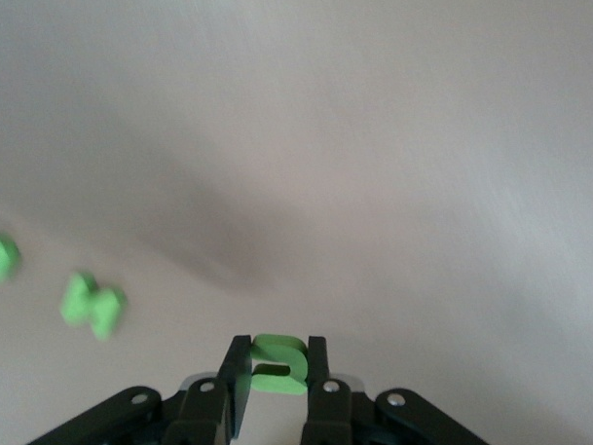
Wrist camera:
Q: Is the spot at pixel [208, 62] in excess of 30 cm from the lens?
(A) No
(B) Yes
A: (A)
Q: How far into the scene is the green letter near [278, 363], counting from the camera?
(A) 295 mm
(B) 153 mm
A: (B)
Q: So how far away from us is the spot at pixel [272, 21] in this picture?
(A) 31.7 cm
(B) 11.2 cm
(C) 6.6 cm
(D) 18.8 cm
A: (D)
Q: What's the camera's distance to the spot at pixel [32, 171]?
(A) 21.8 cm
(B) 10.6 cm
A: (A)
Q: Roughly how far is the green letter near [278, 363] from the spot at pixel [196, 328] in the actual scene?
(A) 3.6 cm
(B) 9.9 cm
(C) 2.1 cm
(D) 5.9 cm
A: (B)
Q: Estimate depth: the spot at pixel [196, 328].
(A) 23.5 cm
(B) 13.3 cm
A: (A)
